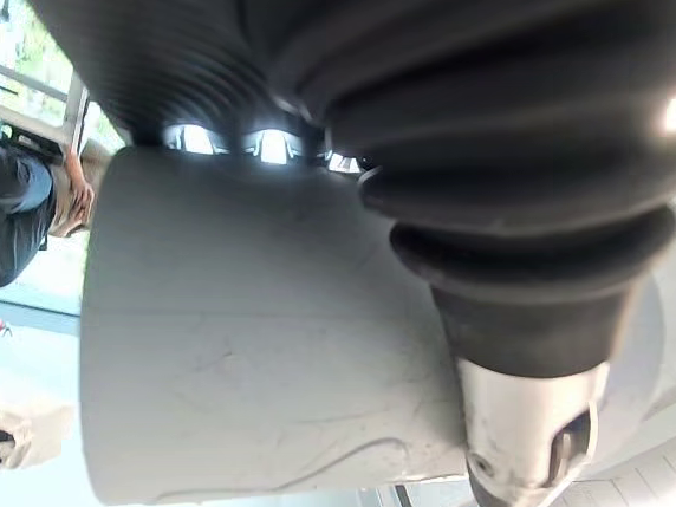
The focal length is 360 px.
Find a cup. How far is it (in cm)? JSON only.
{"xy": [255, 340], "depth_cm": 7.4}
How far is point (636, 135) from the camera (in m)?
0.048
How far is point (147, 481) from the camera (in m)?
0.075
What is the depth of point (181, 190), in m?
0.080
